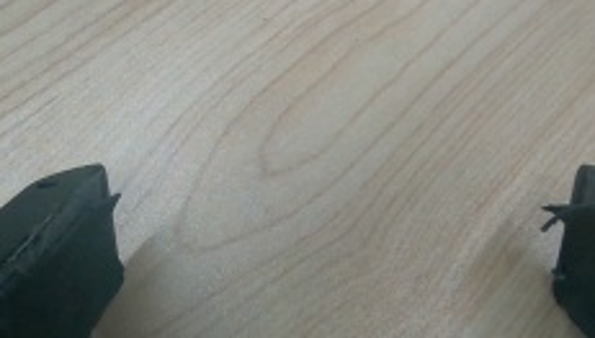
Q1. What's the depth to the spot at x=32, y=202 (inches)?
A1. Close to 3.1 inches.

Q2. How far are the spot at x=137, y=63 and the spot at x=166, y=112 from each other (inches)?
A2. It comes to 0.6 inches.

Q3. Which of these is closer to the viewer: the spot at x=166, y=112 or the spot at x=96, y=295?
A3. It looks like the spot at x=96, y=295 is nearer.

